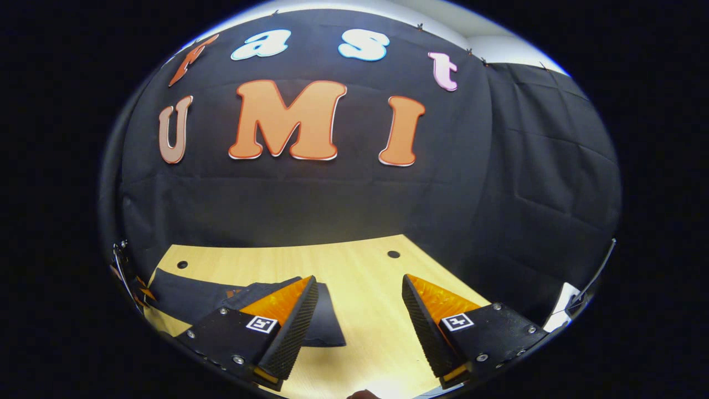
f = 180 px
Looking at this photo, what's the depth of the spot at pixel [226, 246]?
The depth is 61.1 centimeters.
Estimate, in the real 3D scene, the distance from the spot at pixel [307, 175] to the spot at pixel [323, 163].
Roughly 7.0 centimeters.
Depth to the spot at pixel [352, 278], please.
The depth is 55.3 centimeters.
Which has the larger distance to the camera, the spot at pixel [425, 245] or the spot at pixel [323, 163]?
Looks like the spot at pixel [425, 245].
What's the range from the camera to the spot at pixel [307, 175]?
I'd estimate 59.3 centimeters.
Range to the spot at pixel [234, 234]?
Estimated at 60.0 centimeters.
